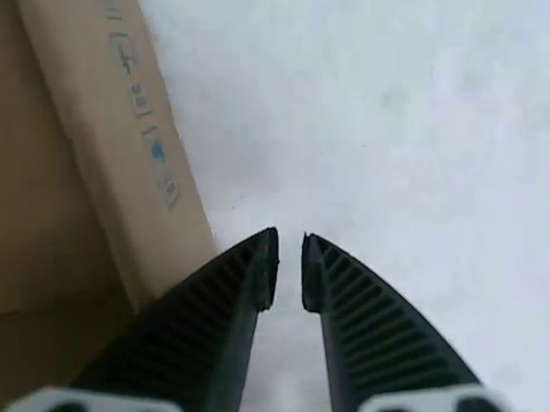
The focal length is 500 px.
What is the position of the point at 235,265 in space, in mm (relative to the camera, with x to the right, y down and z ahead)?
(-10, 15, 123)

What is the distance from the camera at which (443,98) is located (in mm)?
141

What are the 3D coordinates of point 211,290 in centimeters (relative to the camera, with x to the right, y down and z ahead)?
(-1.4, 1.9, 11.4)

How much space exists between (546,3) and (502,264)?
0.254 ft

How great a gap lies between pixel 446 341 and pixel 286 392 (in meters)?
0.10

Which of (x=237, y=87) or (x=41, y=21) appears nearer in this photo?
(x=41, y=21)

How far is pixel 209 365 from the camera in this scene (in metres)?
0.09

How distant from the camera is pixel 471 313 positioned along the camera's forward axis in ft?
0.52

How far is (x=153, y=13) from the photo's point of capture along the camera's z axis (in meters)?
0.14

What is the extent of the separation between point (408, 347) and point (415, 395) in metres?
0.01

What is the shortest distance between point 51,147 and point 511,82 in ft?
0.44

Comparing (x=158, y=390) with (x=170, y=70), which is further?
(x=170, y=70)

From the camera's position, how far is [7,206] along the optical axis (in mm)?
158

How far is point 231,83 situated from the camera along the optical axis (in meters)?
0.15

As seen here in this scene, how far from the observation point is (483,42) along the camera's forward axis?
0.14 metres

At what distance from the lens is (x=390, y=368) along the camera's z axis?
0.09m

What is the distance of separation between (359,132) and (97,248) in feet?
0.28

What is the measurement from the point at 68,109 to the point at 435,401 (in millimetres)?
83

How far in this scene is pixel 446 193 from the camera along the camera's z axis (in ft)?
0.49

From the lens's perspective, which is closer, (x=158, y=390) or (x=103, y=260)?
(x=158, y=390)

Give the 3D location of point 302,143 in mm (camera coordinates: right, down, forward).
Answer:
(8, -19, 149)
